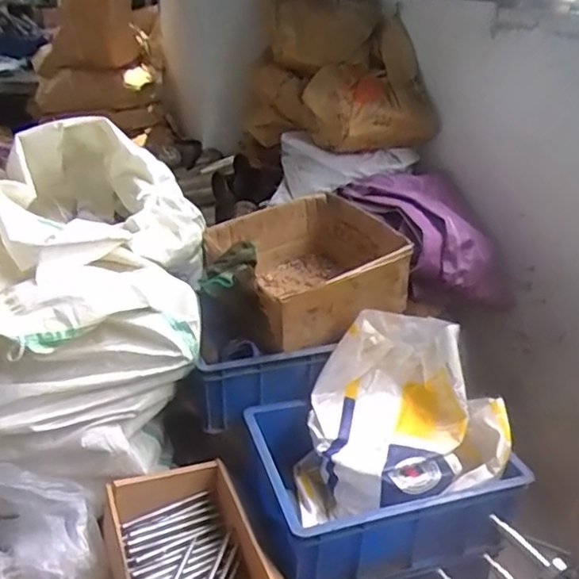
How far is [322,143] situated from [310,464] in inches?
32.58

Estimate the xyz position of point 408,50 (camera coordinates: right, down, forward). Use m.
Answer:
(0.311, -0.627, 1.621)

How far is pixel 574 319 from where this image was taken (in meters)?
1.313

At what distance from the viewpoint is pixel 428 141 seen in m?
1.668

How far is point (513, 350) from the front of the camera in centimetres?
141.7

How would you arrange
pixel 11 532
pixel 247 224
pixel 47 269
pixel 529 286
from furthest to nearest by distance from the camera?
pixel 529 286, pixel 247 224, pixel 11 532, pixel 47 269

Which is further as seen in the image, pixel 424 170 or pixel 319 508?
pixel 424 170

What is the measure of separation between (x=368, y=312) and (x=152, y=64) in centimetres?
187.4

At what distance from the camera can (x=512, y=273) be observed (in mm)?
1426

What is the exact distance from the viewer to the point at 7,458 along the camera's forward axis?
93.5 centimetres

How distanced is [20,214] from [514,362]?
1.078 metres

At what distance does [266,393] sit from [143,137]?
128.6cm

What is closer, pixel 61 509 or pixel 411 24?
pixel 61 509

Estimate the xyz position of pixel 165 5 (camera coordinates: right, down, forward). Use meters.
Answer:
(-0.437, -0.998, 2.176)

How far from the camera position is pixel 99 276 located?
94.9 cm

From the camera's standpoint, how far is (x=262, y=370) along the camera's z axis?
3.491 ft

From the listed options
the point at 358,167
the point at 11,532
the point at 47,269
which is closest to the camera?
the point at 47,269

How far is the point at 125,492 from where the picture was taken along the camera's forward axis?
1004 millimetres

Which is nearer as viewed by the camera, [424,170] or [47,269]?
[47,269]

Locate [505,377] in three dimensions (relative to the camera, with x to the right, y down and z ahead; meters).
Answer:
(0.502, 0.205, 1.436)

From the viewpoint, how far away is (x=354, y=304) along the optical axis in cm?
109.8

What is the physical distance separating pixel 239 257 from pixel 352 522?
1.532ft

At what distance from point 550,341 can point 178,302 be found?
83.9 cm
